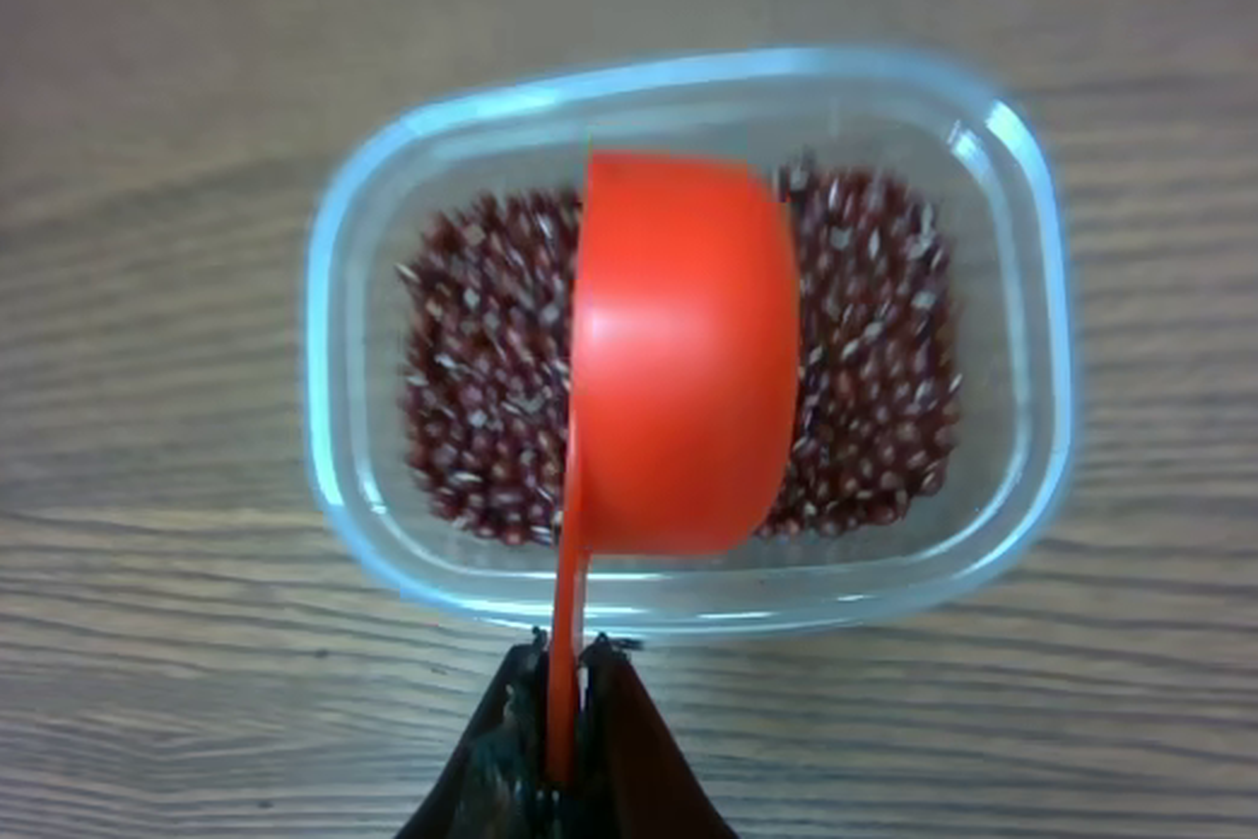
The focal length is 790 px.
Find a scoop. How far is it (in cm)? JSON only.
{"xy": [685, 261], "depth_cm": 9.0}
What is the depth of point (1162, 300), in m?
0.210
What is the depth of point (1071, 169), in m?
0.216
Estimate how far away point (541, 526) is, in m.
0.190
